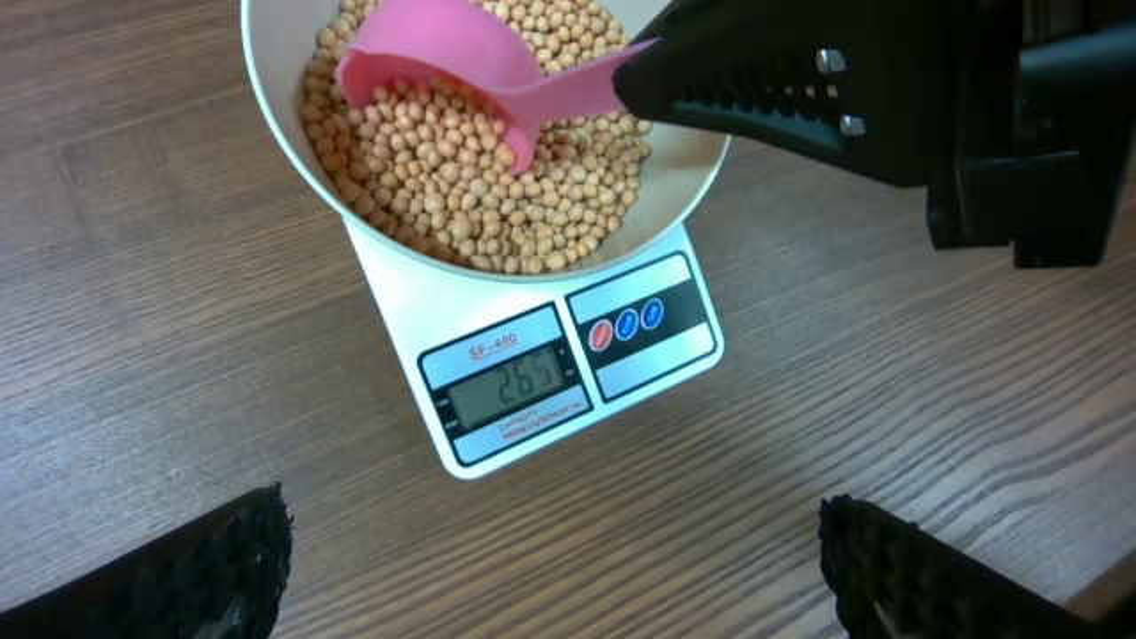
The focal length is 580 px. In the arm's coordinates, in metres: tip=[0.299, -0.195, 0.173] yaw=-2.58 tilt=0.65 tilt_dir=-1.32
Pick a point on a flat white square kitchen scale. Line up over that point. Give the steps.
Flat white square kitchen scale: at (666, 355)
Spot straight below the gripper: (481, 451)
Offset right in the image ≈ 0.089 m
Offset up in the image ≈ 0.046 m
Image right, in the arm's axes = (cos(yaw), sin(yaw)) = (cos(-2.58), sin(-2.58)) = (-0.846, -0.533)
Image up, in the arm's axes = (-sin(yaw), cos(yaw)) = (0.533, -0.846)
Move = offset right · image right + offset up · image up = 0.089 · (-0.846, -0.533) + 0.046 · (0.533, -0.846) = (-0.051, -0.086) m
Target = tip + move = (0.299, -0.195) + (-0.051, -0.086) = (0.248, -0.281) m
Distance to move = √((-0.051)² + (-0.086)²) = 0.100 m
Lined up already (within 0.02 m)? 0.100 ≥ 0.02, so no
